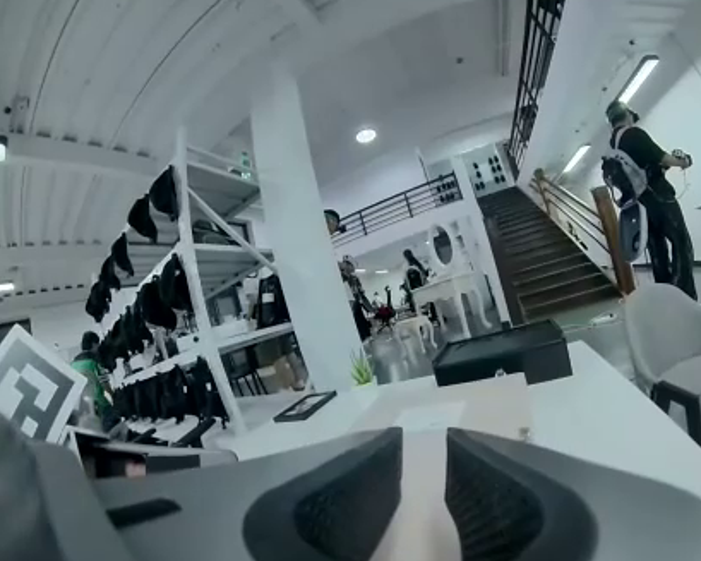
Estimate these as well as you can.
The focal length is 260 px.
Estimate the depth separation of pixel (602, 213) relative to pixel (249, 174).
=> Depth difference is 0.40 m.
How far back from the lens is pixel (204, 256)?
=> About 1.26 m.
What's farther from the viewpoint: pixel (187, 357) or pixel (593, 302)?
=> Pixel (593, 302) is farther.
Find the distance between pixel (271, 347) and the camera.
=> 3.40 m from the camera.
I need the actual distance from pixel (593, 302) to pixel (271, 347), not the on-screen one.
=> Around 4.20 m.
Depth of pixel (593, 277) from the viewer?
=> That's 2.44 m.
